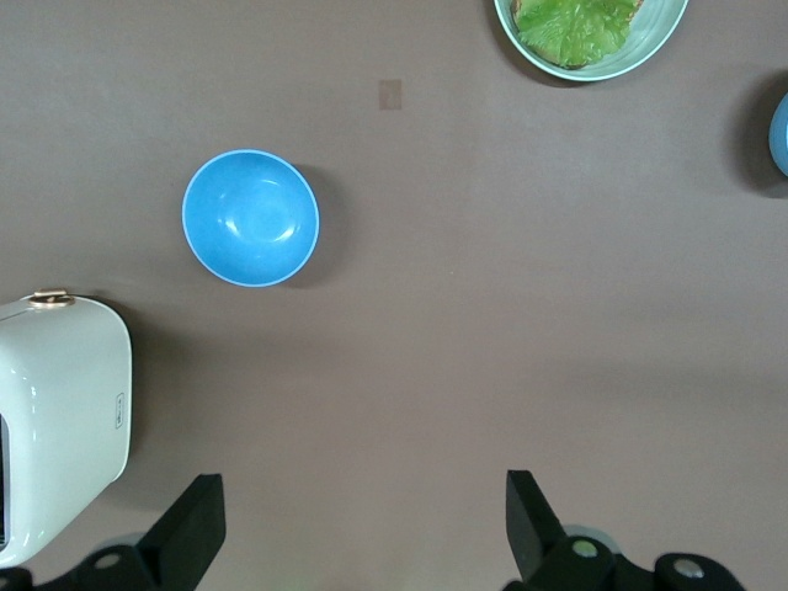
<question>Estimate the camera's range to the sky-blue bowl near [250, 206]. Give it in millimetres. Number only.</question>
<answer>510</answer>
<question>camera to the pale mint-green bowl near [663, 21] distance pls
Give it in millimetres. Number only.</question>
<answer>470</answer>
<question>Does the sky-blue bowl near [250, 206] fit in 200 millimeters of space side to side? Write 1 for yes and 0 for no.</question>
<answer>1</answer>
